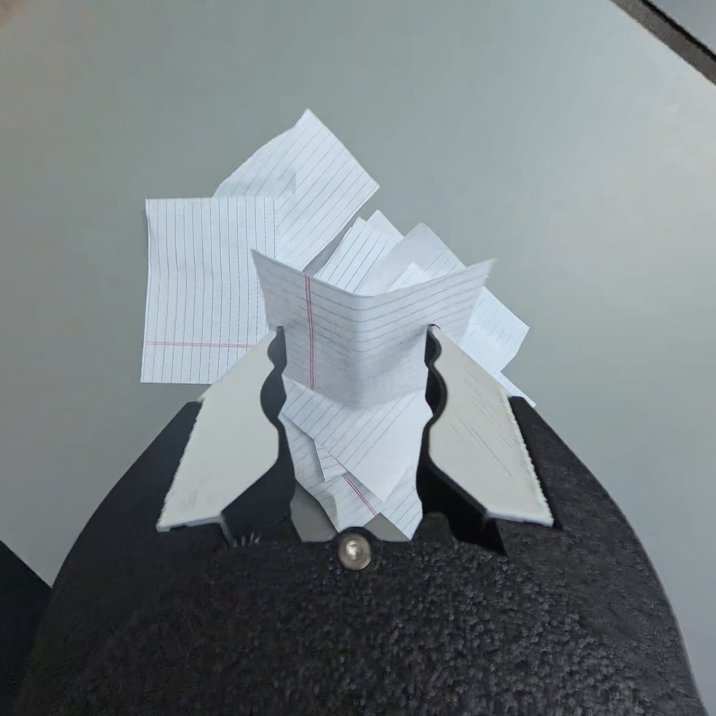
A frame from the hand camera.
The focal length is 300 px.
Let me know the depth of the spot at pixel (626, 367). Tell me briefly.
Roughly 21.2 centimetres.
How far is the spot at pixel (38, 38) from where the picture was taken? Tell me briefly.
Estimated at 22.2 centimetres.
Quick one: the spot at pixel (291, 383) nearer the lens than the spot at pixel (228, 30)? (Y/N)
Y.
The spot at pixel (641, 534) closer than 48 centimetres to the lens? (Y/N)
Y.
the depth at the spot at pixel (459, 209)? Tell me briefly.
Estimated at 21.7 centimetres.
